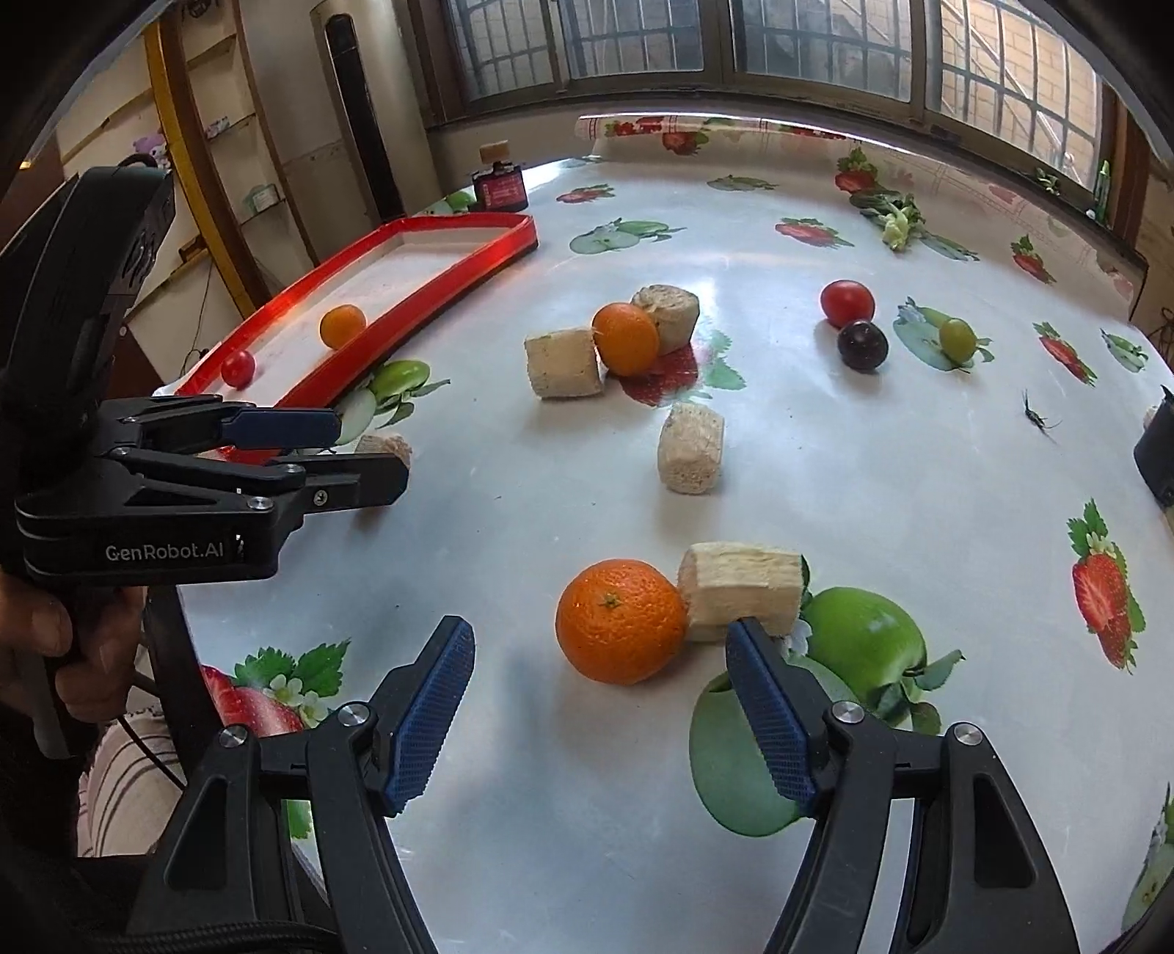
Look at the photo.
If we keep only the pixel columns to the left of the green fruit at [862, 634]'s center, is the orange at [617, 617]'s center kept? yes
In image coordinates where x increases rightward, what sign, positive or negative, does the horizontal displacement from the orange at [617, 617] to the red tomato at [845, 303] have? positive
Would a gripper starting at the right edge of the image have less or more risk of hitting the green fruit at [862, 634] than one at the left edge? more
If a ripple spread out evenly in all directions from the camera, which object would it pass second, the red tomato at [845, 303] or the green fruit at [862, 634]? the red tomato
To crop the green fruit at [862, 634] out of the photo while keeping the red tomato at [845, 303], which edge should you trim from: bottom or top? bottom
When painting this scene from back to front, would the red tomato at [845, 303] be painted before the orange at [617, 617]? yes
